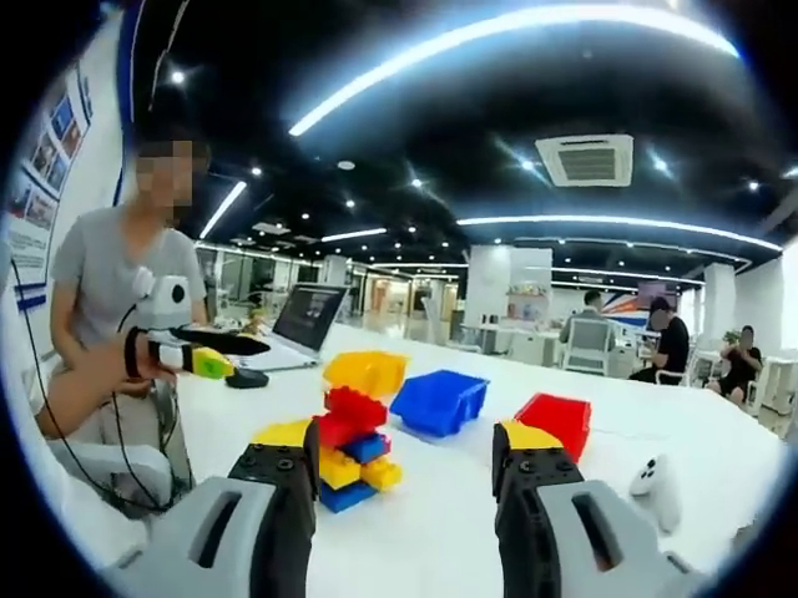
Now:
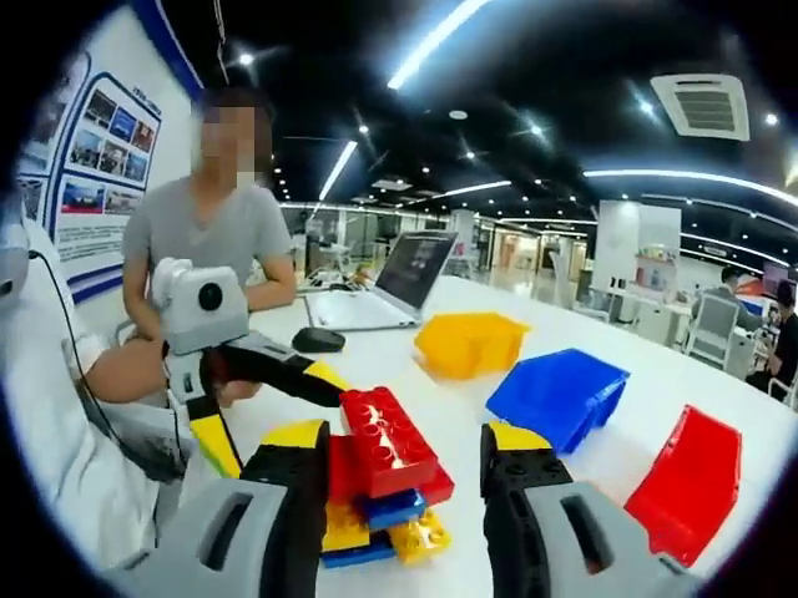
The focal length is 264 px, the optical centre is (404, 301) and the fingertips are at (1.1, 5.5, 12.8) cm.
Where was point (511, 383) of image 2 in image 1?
[405, 393]
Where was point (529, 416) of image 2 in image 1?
[421, 415]
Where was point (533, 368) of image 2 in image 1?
[417, 384]
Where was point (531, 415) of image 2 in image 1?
[422, 414]
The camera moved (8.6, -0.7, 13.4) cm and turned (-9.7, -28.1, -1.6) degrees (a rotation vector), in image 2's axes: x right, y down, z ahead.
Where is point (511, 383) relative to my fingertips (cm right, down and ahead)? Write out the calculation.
Same point in image 1: (405, 393)
Lens distortion: too large to triangulate
Estimated depth ≈ 28.4 cm
Right of the camera ≈ 12.7 cm
Down from the camera ≈ 9.7 cm
From the fingertips = (right, down, depth) - fingertips = (12.7, 9.7, 28.4) - (1.1, 5.5, 12.8) = (11.6, 4.2, 15.6) cm
If I closed now, would that point be between the fingertips? no
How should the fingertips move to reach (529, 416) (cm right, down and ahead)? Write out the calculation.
Same point in image 1: (421, 415)
Lens distortion: too large to triangulate
Estimated depth ≈ 23.6 cm
Right of the camera ≈ 13.1 cm
Down from the camera ≈ 12.1 cm
From the fingertips = (right, down, depth) - fingertips = (13.1, 12.1, 23.6) - (1.1, 5.5, 12.8) = (12.0, 6.6, 10.8) cm
If I closed now, would that point be between the fingertips? no
